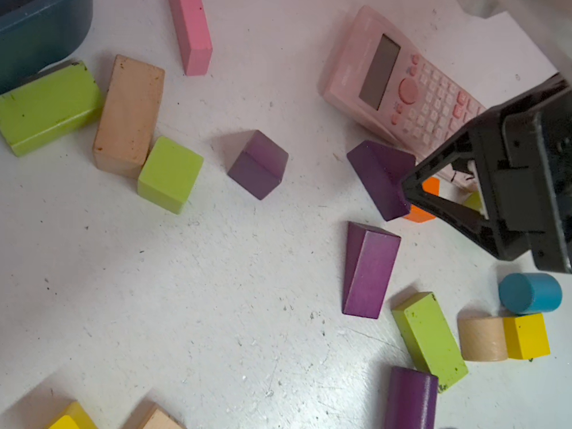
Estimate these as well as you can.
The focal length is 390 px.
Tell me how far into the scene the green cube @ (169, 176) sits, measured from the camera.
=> 220 mm
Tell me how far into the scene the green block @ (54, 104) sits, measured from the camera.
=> 222 mm
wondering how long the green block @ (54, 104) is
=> 58 mm
